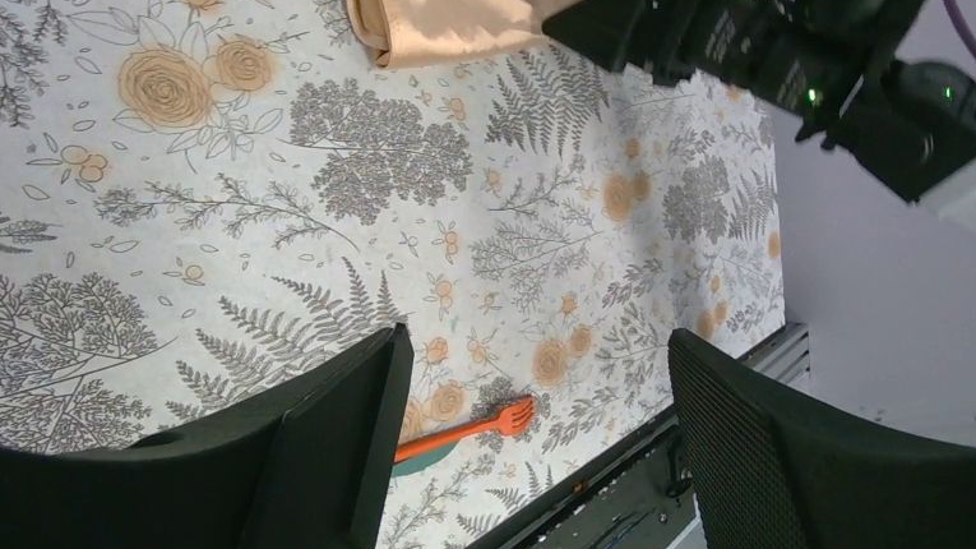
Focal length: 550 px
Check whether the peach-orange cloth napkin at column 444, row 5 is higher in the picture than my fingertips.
Yes

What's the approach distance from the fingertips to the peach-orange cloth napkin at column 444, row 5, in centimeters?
~28.3 cm

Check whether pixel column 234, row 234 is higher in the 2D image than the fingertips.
Yes

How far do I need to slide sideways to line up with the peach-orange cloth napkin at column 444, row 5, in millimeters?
Left 64 mm

